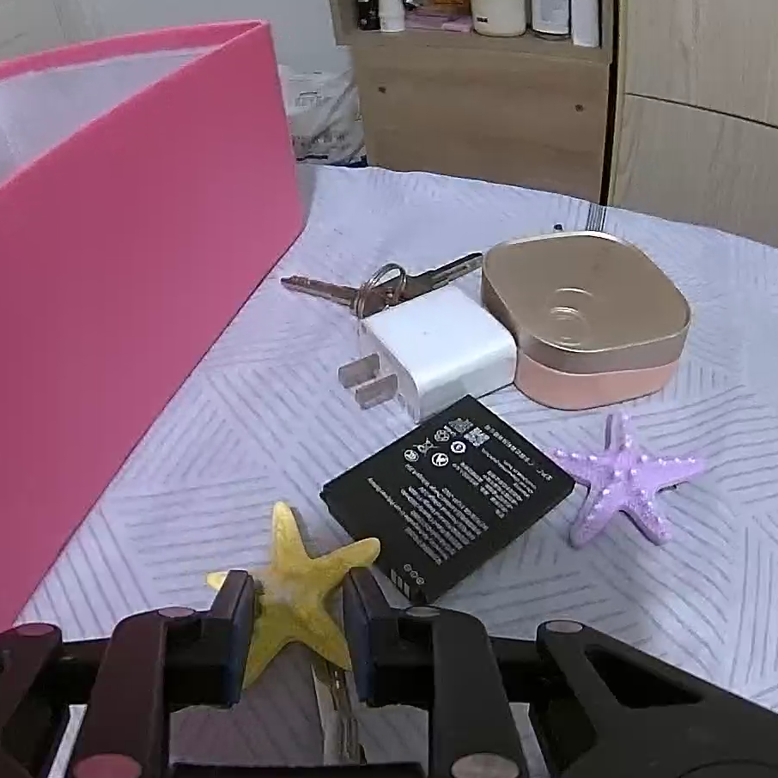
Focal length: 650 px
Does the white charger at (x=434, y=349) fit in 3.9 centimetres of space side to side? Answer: nope
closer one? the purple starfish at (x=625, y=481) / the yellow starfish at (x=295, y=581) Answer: yellow starfish
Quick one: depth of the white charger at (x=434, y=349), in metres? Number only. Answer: 0.202
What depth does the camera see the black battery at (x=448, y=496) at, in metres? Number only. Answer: 0.180
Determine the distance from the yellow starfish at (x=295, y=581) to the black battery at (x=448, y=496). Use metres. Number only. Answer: 0.061
